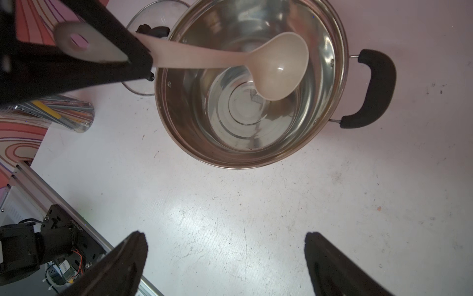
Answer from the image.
Input: Along the direction of approach, how far does the spoon lie ahead of the tips?
Output: The approach depth from the fingertips to the spoon is about 0.225 m.
Input: What's the distance from the claw tips to the round steel pot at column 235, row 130?
Output: The Euclidean distance from the gripper fingertips to the round steel pot is 0.261 m.
Input: can u tell if the spoon is left or right of gripper
Output: To grasp the spoon, the jaws have to slide right.
Input: In the end effector's frame, where vertically is the spoon compared with the gripper's line of pointing?
Output: In end-effector coordinates, the vertical delta from the gripper's pointing axis to the spoon is 0.082 m up.
